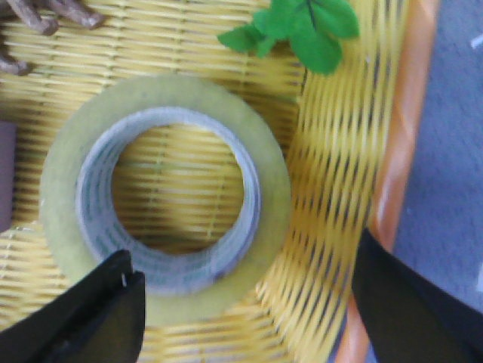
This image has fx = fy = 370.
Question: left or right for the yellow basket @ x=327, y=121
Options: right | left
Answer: right

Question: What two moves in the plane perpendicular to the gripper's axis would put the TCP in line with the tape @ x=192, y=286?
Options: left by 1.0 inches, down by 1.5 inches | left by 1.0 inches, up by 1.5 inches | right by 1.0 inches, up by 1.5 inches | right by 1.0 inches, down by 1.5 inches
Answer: left by 1.0 inches, down by 1.5 inches

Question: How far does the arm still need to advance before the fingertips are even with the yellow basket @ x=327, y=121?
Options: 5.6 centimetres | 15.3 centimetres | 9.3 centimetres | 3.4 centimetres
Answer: 9.3 centimetres

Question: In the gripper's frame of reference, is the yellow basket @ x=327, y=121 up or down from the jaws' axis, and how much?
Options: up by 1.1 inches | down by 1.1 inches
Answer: up by 1.1 inches

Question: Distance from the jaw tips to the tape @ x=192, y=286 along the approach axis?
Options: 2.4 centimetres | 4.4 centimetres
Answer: 4.4 centimetres

